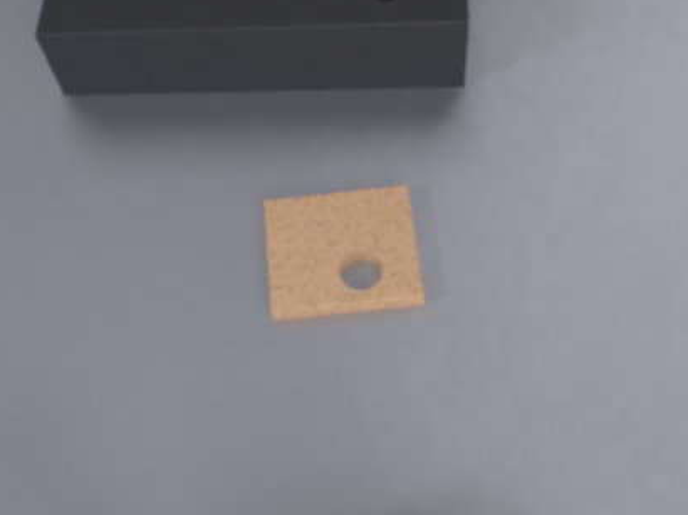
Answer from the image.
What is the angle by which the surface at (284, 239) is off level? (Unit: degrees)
0°
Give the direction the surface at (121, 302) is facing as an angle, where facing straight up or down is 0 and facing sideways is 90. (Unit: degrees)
0°
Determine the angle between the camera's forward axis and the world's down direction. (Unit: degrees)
28°
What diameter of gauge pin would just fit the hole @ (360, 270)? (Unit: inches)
0.7 inches
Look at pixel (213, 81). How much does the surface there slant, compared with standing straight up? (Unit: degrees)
0°
